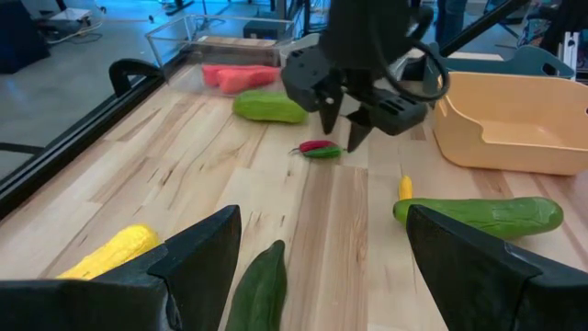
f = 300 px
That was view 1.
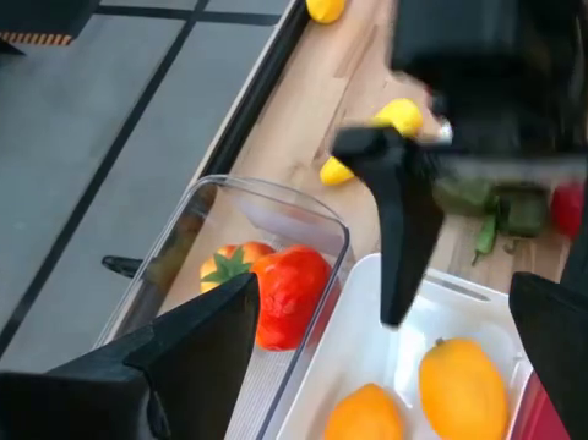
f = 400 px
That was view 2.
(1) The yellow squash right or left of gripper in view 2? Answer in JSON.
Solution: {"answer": "right"}
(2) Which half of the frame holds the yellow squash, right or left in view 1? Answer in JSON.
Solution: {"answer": "left"}
